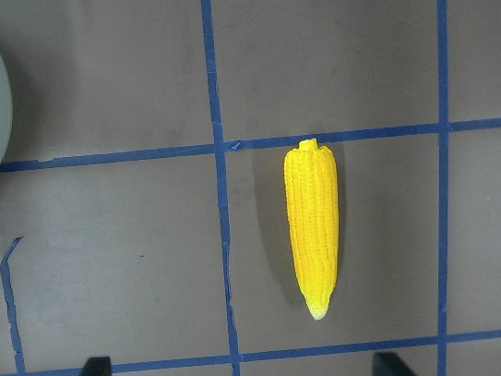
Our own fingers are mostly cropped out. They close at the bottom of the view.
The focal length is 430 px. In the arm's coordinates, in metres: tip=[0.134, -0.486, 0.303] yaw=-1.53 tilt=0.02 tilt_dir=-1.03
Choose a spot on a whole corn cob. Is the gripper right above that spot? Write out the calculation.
Whole corn cob: at (309, 164)
Where the gripper would land: (216, 236)
Gap right in the picture ~ 0.089 m
Gap up in the picture ~ 0.074 m
Picture right, in the arm's axes = (cos(yaw), sin(yaw)) = (cos(-1.53), sin(-1.53)) = (0.041, -0.999)
Picture up, in the arm's axes = (-sin(yaw), cos(yaw)) = (0.999, 0.041)
Move = gap right * picture right + gap up * picture up = 0.089 * (0.041, -0.999) + 0.074 * (0.999, 0.041) = (0.078, -0.086) m
Goal = tip + move = (0.134, -0.486) + (0.078, -0.086) = (0.212, -0.572) m
Distance to move = sqrt(0.078**2 + (-0.086)**2) = 0.116 m
Lined up (within 0.02 m)? 0.116 >= 0.02, so no
